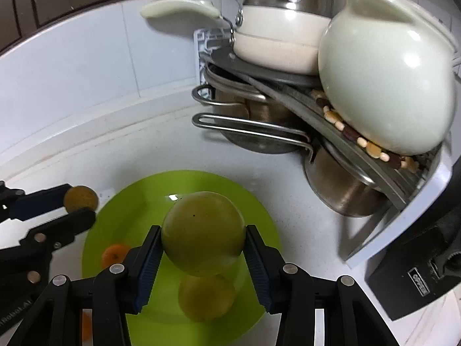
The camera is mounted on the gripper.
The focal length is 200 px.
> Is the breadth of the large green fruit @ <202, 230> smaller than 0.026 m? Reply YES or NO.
NO
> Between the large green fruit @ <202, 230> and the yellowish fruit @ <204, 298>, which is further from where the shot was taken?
the yellowish fruit
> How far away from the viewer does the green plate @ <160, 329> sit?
14.6 cm
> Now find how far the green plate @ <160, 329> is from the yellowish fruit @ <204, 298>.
6.3 cm
